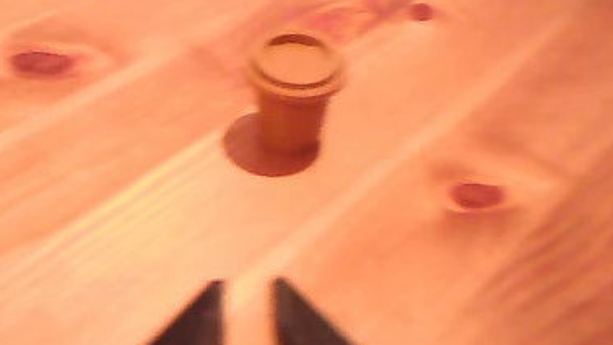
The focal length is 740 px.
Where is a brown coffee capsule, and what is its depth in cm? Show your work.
Position in the image: (296, 69)
Edge pixels: (288, 31), (310, 146)
Size in the image = sqrt((310 - 288)^2 + (146 - 31)^2) = 117 px
Physical size: about 3.5 cm
Depth = focal length * physical size / size in the image = 740 * 3.5 / 117 = 22.1 cm
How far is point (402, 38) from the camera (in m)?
0.275
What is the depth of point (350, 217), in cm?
20.6
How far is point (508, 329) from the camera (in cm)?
18.0
